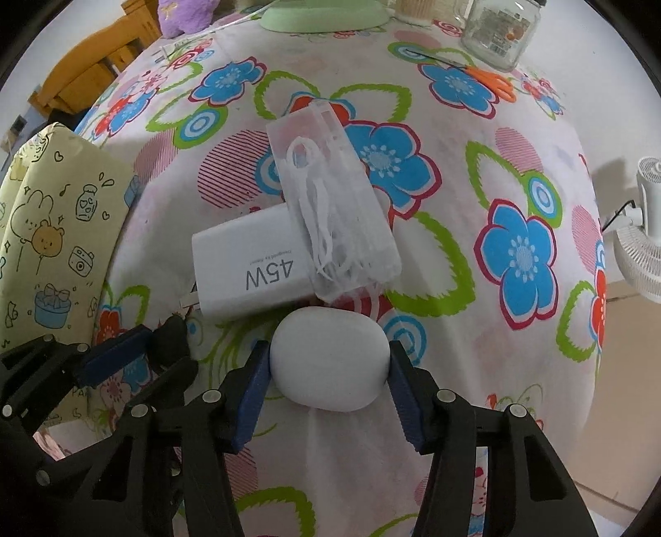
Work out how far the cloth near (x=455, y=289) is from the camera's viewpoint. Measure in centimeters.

about 12.9 cm

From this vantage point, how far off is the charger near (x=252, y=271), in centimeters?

about 10.8 cm

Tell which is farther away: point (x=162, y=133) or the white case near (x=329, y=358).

point (x=162, y=133)

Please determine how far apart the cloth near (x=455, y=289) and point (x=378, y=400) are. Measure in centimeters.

about 7.3 cm

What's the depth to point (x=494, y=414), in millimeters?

about 64 mm

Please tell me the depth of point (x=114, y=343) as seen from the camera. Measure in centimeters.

about 9.9 cm

